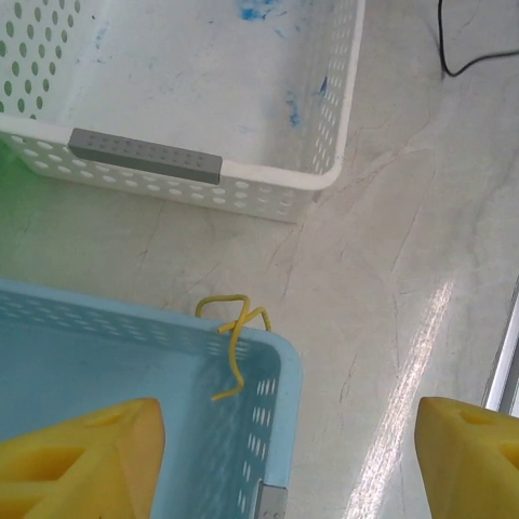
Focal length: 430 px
between the light-blue perforated plastic basket located at [38, 356] and the grey strip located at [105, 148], the one farther from the fingertips is the light-blue perforated plastic basket.
Vertical direction in the photo, the white basket located at [244, 81] to the light-blue perforated plastic basket located at [38, 356]: down.
To place the white basket located at [244, 81] at the grey strip, the robot would have to move it horizontally to the left in the image.
